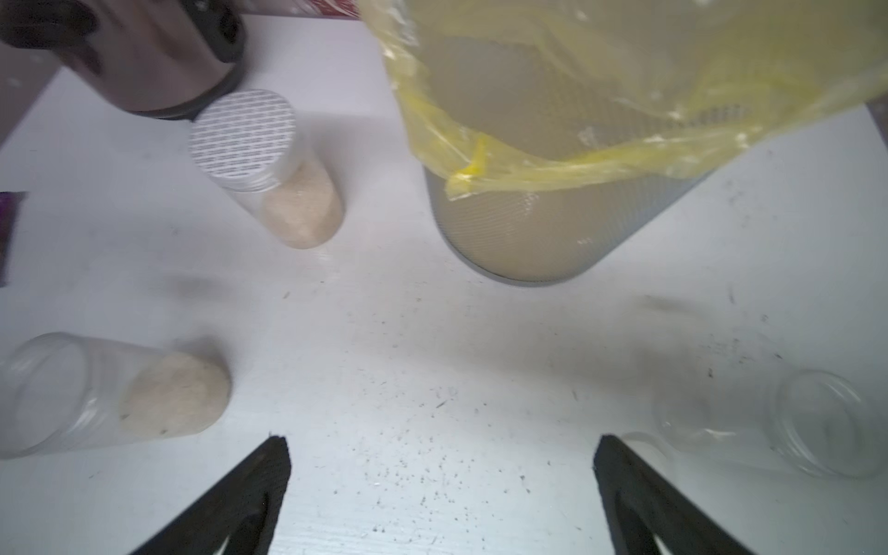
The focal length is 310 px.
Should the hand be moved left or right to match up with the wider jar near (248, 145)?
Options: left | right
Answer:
left
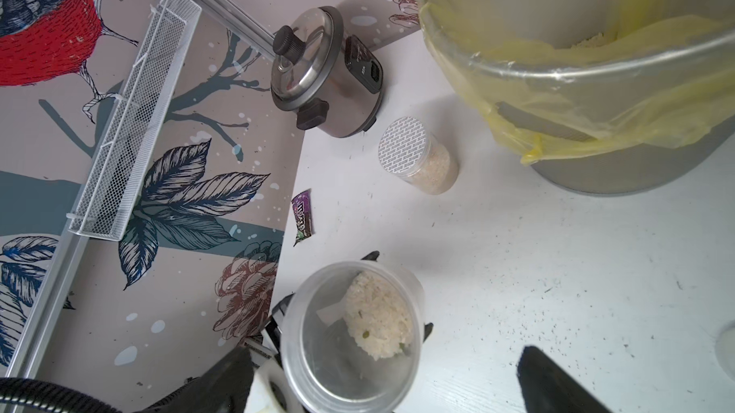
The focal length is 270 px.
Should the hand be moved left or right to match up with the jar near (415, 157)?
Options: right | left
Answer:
right
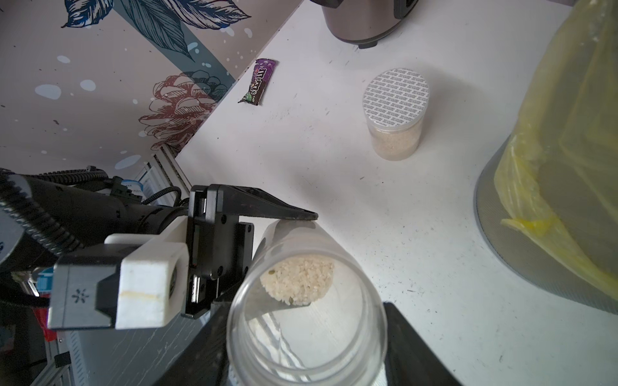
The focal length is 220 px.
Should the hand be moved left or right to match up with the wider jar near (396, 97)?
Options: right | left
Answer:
right
